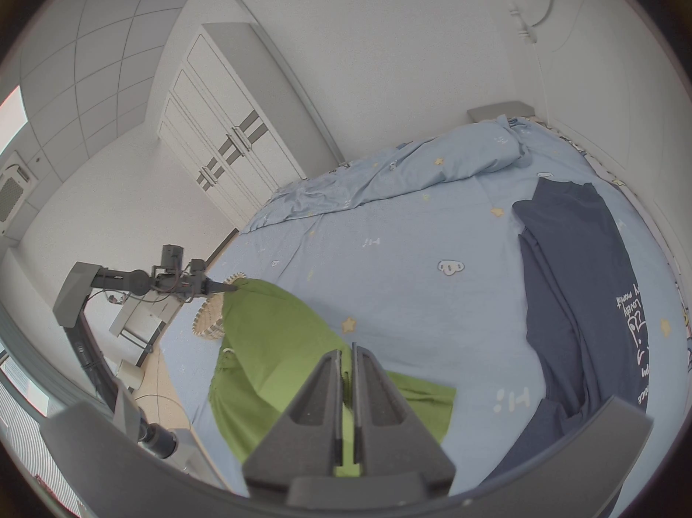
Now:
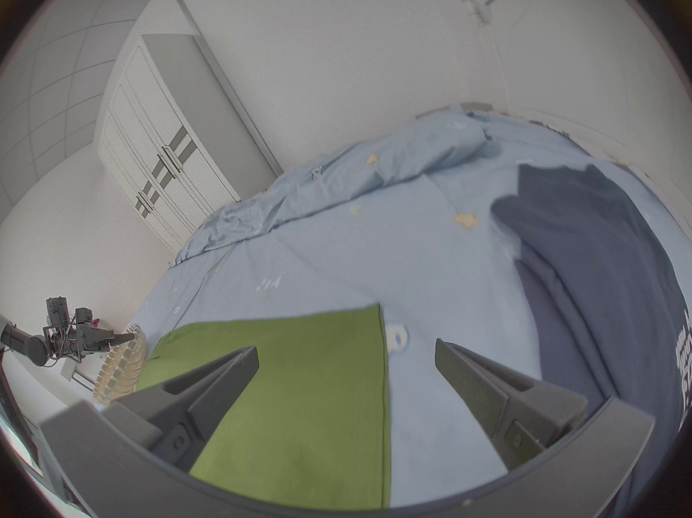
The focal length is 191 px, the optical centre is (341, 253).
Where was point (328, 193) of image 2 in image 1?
[404, 183]
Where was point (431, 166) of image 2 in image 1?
[479, 171]
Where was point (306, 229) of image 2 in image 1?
[390, 207]
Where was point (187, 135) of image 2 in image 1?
[259, 118]
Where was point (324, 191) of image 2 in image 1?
[401, 181]
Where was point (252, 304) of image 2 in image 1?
[361, 253]
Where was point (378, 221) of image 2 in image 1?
[444, 207]
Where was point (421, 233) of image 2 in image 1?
[471, 216]
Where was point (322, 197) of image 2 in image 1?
[400, 185]
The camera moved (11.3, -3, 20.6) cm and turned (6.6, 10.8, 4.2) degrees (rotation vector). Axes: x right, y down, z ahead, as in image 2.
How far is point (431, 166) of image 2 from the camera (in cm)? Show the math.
Same point in image 1: (479, 171)
Lens distortion: too large to triangulate
Depth ≈ 36.6 cm
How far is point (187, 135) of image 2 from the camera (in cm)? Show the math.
Same point in image 1: (259, 118)
Lens distortion: too large to triangulate
Depth ≈ 88.0 cm
